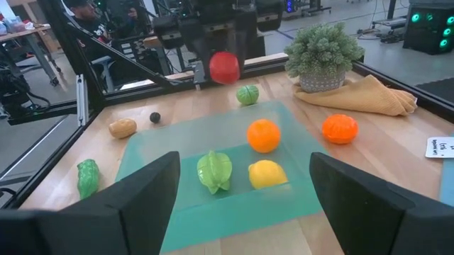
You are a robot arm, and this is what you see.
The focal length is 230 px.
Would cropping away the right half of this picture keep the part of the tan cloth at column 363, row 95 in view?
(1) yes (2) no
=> 2
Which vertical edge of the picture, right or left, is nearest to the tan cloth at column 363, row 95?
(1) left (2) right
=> 2
